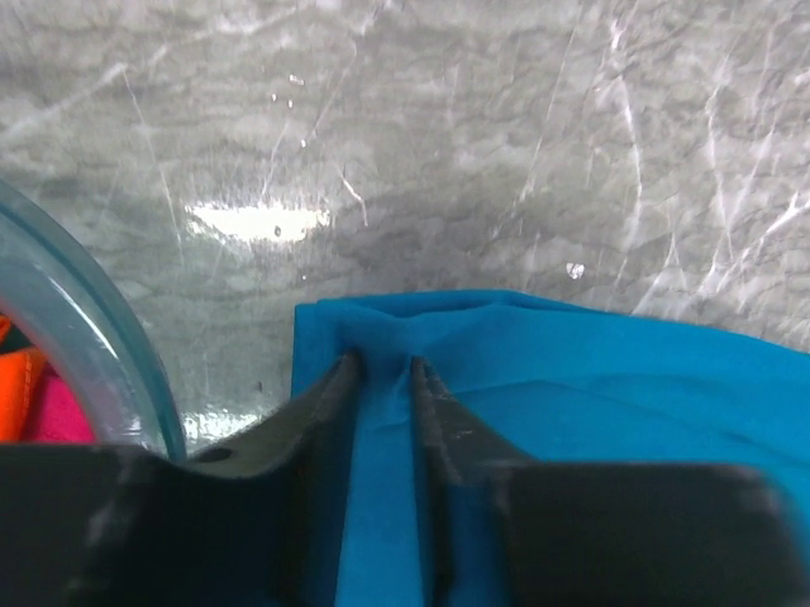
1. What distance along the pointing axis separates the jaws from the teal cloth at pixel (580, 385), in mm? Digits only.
17
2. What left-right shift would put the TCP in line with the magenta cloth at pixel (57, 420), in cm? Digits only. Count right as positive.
-10.0
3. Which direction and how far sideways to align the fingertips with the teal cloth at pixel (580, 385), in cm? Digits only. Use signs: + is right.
7.4
